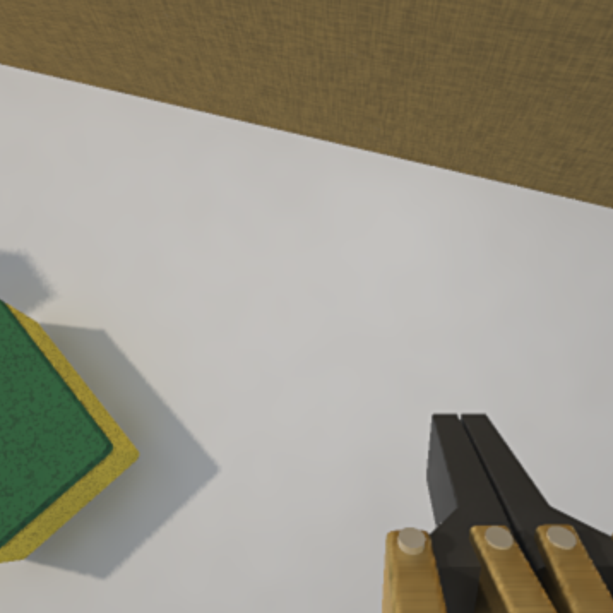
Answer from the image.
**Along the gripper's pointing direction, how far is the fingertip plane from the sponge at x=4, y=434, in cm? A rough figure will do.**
7 cm

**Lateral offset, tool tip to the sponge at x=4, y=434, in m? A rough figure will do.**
Left by 0.19 m

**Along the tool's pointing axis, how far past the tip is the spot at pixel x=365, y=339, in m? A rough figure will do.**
0.13 m

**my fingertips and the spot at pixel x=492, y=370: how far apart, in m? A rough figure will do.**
0.14 m

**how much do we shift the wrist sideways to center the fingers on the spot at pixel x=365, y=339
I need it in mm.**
Left by 15 mm

